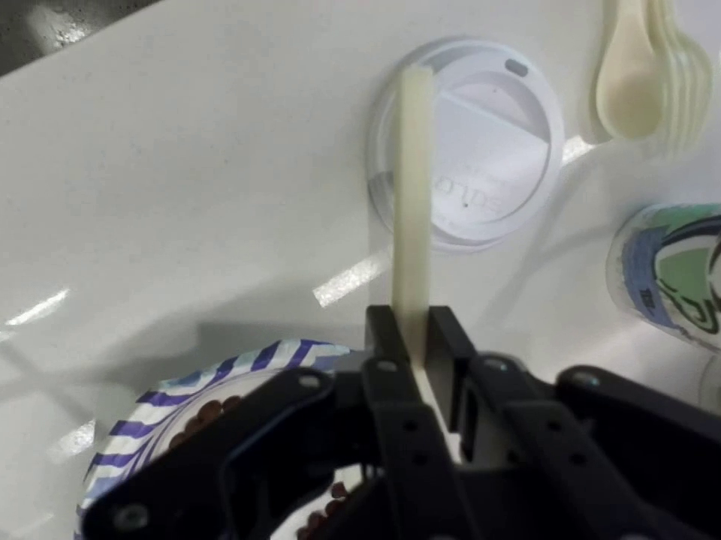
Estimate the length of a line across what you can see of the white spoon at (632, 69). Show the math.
Real size: about 2.8 cm
Endpoints: (600, 69), (660, 69)
Size in the image = 660 - 600 = 60 px
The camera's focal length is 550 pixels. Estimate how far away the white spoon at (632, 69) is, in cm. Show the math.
Depth = focal length * real size / size in the image = 550 * 2.8 / 60 = 25.7 cm
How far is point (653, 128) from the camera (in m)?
0.255
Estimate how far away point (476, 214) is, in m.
0.228
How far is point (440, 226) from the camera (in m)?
0.224
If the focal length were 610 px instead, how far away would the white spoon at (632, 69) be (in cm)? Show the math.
Depth = focal length * real size / size in the image = 610 * 2.8 / 60 = 28.5 cm
